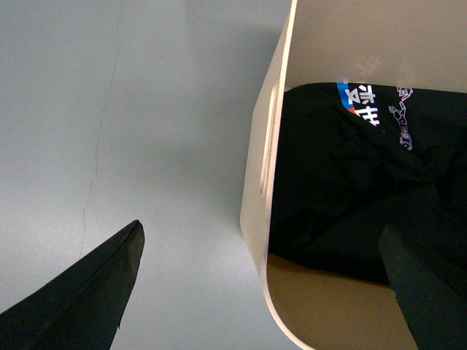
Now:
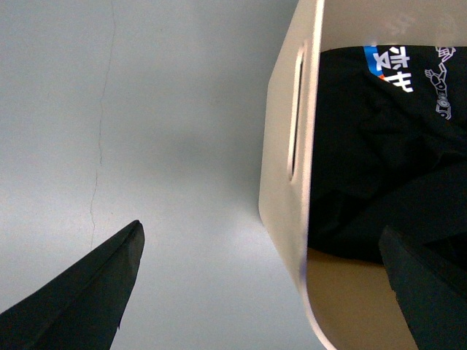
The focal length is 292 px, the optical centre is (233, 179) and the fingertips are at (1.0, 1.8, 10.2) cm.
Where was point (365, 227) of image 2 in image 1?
[333, 241]
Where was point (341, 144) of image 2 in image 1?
[314, 166]
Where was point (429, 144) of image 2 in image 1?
[389, 171]
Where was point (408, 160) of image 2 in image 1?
[372, 183]
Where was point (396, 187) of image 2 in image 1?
[362, 207]
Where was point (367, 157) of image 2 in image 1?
[337, 180]
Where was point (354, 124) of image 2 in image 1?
[326, 149]
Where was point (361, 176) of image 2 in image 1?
[331, 196]
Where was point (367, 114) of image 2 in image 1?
[338, 141]
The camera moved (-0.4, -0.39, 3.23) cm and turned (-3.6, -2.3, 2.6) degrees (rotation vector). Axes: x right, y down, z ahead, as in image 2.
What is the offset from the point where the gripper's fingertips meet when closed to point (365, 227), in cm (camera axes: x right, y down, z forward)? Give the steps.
In image 1: (333, 241)
Lens distortion: small
With the camera's turn undone = (333, 241) rotated by (3.6, 2.3, -2.6) degrees = (347, 218)
Shift in x = 347 - 365 = -18 px
Pixels from centre = 347 - 233 = 114 px
Depth = (focal length × move right - pixels from centre × move ahead) / shift = (292 × (-0.4) - 114 × 3.23) / (-18) = (-116.8 - 368.22) / (-18) = -485.02 / (-18) = 26.9 cm
Right of the camera = (x - centre x) × depth / focal length = (365 - 233) × 26.9 / 292 = 12.2 cm
Down from the camera = (y - centre y) × depth / focal length = (227 - 179) × 26.9 / 292 = 4.4 cm
From the fingertips = (right, down, depth) - fingertips = (12.2, 4.4, 26.9) - (1.0, 1.8, 10.2) = (11.2, 2.6, 16.7) cm
Would closing now pinch that exact spot? no
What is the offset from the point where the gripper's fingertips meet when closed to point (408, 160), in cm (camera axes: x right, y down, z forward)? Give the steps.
In image 1: (372, 183)
Lens distortion: small
With the camera's turn undone = (372, 183) rotated by (3.6, 2.3, -2.6) degrees = (387, 158)
Shift in x = 387 - 408 = -21 px
Pixels from centre = 387 - 233 = 154 px
Depth = (focal length × move right - pixels from centre × move ahead) / shift = (292 × (-0.4) - 154 × 3.23) / (-21) = (-116.8 - 497.42) / (-21) = -614.22 / (-21) = 29.2 cm
Right of the camera ≈ 17.7 cm
Down from the camera ≈ -1.9 cm
From the fingertips = (right, down, depth) - fingertips = (17.7, -1.9, 29.2) - (1.0, 1.8, 10.2) = (16.7, -3.7, 19.0) cm
Would closing now pinch that exact spot? no
